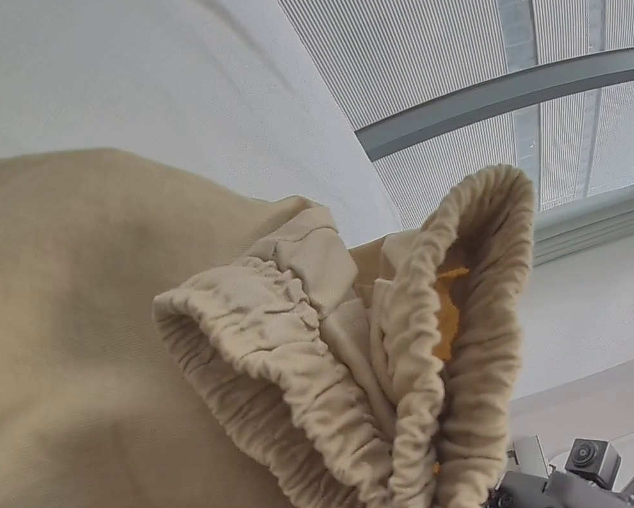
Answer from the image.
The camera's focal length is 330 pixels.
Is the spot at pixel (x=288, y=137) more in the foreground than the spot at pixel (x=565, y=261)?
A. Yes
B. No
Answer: A
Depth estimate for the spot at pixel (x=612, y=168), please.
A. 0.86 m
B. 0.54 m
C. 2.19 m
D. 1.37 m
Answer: D
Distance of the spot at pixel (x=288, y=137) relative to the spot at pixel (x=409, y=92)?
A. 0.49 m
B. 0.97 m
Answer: B
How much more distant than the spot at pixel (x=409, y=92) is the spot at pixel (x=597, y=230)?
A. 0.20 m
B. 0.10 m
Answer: A
